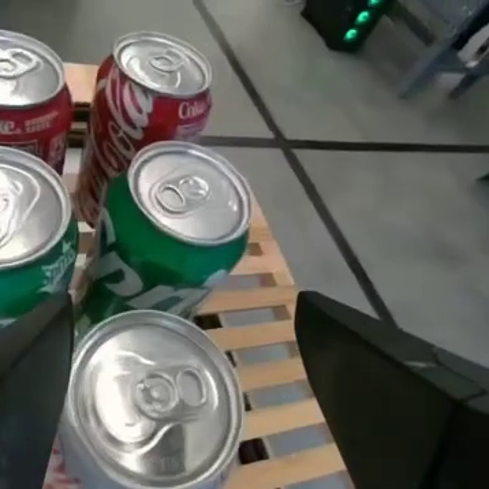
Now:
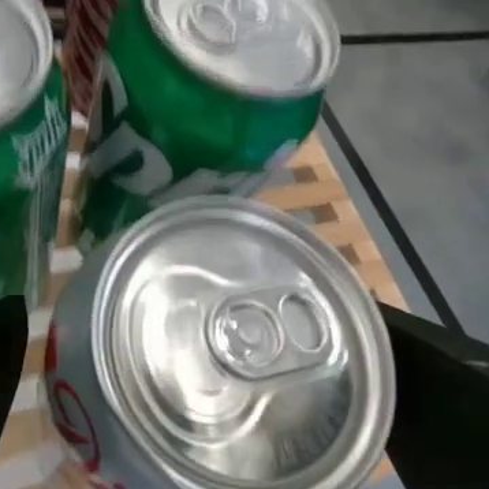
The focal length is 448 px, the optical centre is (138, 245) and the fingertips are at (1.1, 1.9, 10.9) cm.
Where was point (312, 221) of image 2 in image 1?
[269, 317]
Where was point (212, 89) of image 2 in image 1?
[167, 237]
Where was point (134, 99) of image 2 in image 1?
[119, 238]
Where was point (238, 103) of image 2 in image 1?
[184, 246]
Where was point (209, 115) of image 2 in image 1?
[166, 252]
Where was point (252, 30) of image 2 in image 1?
[196, 201]
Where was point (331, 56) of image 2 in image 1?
[248, 212]
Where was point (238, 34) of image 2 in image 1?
[187, 204]
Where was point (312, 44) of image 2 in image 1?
[238, 205]
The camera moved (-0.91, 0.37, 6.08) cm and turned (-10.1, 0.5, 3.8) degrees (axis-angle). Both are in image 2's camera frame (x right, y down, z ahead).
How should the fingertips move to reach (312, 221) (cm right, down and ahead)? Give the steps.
In image 1: (269, 317)
Lens distortion: small
With the camera's turn undone = (269, 317) rotated by (10.1, -0.5, -3.8) degrees = (265, 229)
Parallax in x = 265 - 312 = -47 px
Pixels from centre = 265 - 138 = 127 px
Depth = (focal length * move right - pixels from centre * move ahead) / parallax = (448 * (-0.91) - 127 * 6.08) / (-47) = (-407.68 - 772.16) / (-47) = -1179.84 / (-47) = 25.1 cm
Right of the camera = (x - centre x) * depth / focal length = (312 - 138) * 25.1 / 448 = 9.7 cm
Down from the camera = (y - centre y) * depth / focal length = (221 - 245) * 25.1 / 448 = -1.3 cm
Offset = (right, down, depth) - fingertips = (9.7, -1.3, 25.1) - (1.1, 1.9, 10.9) = (8.6, -3.2, 14.2) cm
Between the fingers? no
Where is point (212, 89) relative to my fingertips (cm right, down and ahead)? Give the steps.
In image 1: (167, 237)
Lens distortion: small
With the camera's turn undone = (167, 237) rotated by (10.1, -0.5, -3.8) degrees = (160, 155)
Parallax in y = 155 - 89 = 66 px
Pixels from centre = 155 - 245 = -90 px
Depth = (focal length * move down - pixels from centre * move ahead) / parallax = (448 * 0.37 - (-90) * 6.08) / 66 = (165.76 - (-547.2)) / 66 = 712.96 / 66 = 10.8 cm
Right of the camera = (x - centre x) * depth / focal length = (212 - 138) * 10.8 / 448 = 1.8 cm
Down from the camera = (y - centre y) * depth / focal length = (89 - 245) * 10.8 / 448 = -3.8 cm
Offset = (right, down, depth) - fingertips = (1.8, -3.8, 10.8) - (1.1, 1.9, 10.9) = (0.7, -5.7, -0.1) cm
Between the fingers? no
